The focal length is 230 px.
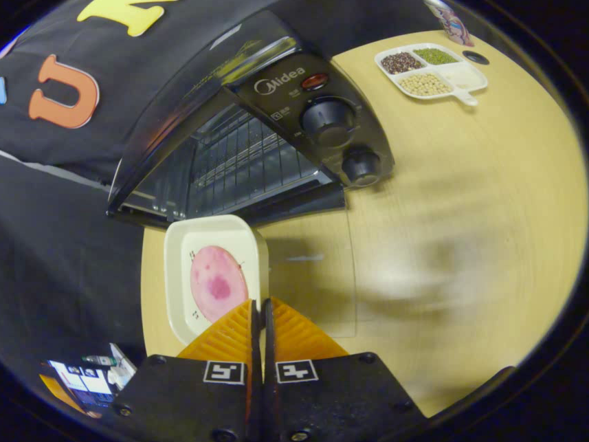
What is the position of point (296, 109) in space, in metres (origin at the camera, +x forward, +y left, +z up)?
(0.120, -0.004, 0.077)

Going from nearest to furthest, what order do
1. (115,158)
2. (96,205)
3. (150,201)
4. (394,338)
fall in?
1. (394,338)
2. (150,201)
3. (115,158)
4. (96,205)

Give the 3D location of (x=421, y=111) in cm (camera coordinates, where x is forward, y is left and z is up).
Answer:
(21.9, -17.5, 15.6)

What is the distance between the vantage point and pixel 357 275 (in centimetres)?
23.3

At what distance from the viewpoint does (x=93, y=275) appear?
67.5 cm

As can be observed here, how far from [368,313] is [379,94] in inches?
12.80

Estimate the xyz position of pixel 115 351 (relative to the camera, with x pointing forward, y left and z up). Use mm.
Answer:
(640, 858, -790)

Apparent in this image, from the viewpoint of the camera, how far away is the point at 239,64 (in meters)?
0.091

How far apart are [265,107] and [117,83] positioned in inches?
20.54

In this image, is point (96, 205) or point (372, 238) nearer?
point (372, 238)

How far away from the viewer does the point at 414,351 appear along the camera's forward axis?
0.165 meters

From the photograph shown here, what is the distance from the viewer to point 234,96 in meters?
0.105

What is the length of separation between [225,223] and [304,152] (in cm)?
9.2

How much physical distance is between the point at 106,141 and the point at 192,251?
0.553 m

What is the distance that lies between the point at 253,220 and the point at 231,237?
12.8cm

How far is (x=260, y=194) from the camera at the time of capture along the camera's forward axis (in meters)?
0.296

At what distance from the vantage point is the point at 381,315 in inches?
7.98

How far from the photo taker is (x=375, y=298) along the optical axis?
0.699ft

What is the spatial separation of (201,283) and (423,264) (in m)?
0.222

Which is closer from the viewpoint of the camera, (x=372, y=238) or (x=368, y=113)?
(x=368, y=113)

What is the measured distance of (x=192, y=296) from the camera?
0.662ft

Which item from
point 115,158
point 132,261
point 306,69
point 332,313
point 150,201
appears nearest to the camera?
point 306,69
